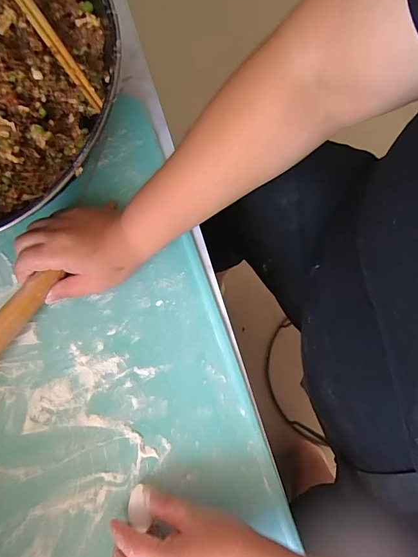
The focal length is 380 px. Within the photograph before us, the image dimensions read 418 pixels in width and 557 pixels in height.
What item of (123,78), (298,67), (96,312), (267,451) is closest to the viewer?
(298,67)

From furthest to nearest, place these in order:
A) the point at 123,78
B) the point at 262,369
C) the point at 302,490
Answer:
the point at 262,369 > the point at 302,490 > the point at 123,78

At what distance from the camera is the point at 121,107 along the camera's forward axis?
0.443 metres

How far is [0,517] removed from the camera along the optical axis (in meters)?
0.346

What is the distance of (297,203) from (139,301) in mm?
211

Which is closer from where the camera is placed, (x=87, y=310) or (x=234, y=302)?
(x=87, y=310)

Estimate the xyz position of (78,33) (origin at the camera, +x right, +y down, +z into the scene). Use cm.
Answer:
(-12.6, -23.7, 38.7)

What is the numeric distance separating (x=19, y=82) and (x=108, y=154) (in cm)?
10.2

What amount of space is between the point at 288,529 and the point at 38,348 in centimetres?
28.6

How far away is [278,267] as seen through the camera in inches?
18.25

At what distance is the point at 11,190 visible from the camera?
0.396 metres

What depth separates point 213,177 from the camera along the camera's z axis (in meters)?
0.313

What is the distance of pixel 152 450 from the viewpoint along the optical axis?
35.3 cm

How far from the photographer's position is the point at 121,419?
1.186 feet

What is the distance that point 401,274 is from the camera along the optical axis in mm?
205

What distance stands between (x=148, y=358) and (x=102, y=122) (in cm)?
21.6

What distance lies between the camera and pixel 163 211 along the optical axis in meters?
0.332

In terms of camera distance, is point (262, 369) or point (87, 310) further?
point (262, 369)

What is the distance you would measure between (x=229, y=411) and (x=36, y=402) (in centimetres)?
18.6

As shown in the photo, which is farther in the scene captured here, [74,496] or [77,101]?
[77,101]

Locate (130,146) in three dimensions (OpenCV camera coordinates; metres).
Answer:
(-0.086, -0.145, 0.435)

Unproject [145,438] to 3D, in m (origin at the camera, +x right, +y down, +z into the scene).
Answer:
(-0.058, 0.151, 0.356)

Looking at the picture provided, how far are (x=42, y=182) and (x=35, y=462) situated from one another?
274 mm
